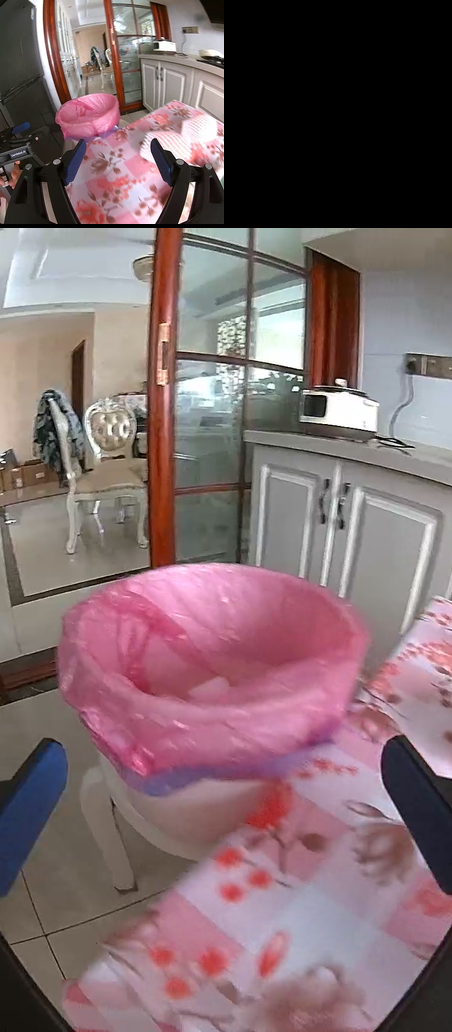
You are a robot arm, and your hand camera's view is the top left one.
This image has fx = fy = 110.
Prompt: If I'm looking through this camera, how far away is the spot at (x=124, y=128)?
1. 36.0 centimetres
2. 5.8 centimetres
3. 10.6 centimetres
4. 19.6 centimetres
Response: 1.

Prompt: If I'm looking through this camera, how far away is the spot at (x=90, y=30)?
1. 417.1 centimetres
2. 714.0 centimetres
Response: 1.

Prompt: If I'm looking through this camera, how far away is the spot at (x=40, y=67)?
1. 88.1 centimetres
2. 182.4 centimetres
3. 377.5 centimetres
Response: 1.

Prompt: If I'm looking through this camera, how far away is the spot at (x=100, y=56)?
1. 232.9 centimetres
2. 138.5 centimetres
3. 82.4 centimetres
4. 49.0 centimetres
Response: 1.

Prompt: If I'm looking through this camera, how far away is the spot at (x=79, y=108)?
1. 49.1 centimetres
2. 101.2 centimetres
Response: 1.

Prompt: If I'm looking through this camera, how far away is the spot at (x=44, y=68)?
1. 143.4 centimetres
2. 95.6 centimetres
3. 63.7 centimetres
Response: 2.

